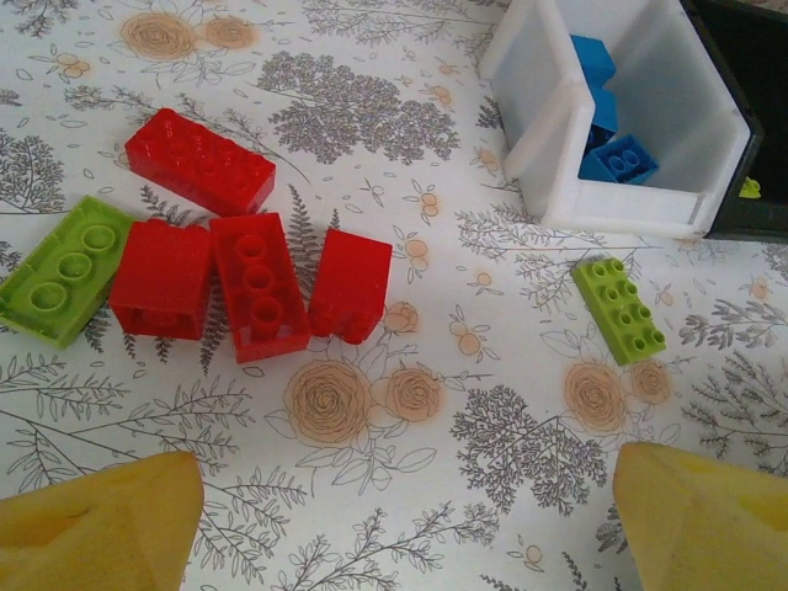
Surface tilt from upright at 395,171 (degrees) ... 90°
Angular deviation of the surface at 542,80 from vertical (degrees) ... 8°
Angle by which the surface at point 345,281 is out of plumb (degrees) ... 89°
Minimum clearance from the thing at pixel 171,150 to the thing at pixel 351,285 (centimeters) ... 4 cm
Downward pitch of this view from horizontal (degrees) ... 59°
